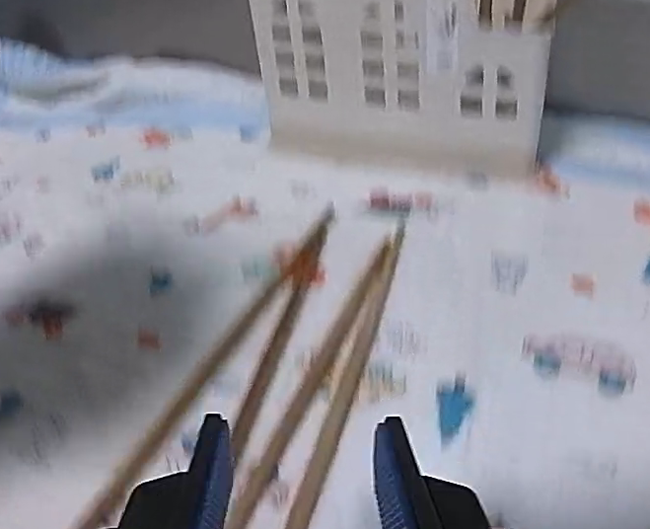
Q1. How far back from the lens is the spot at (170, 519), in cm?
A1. The spot at (170, 519) sits about 8.5 centimeters away.

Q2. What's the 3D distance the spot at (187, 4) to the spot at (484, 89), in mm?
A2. Best guess: 272 millimeters.

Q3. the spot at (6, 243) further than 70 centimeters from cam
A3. Nope

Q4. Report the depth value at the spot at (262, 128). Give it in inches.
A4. It's about 18.3 inches away.

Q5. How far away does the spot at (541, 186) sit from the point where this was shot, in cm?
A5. It's 38.3 centimeters away.

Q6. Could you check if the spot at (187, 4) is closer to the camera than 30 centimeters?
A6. Nope

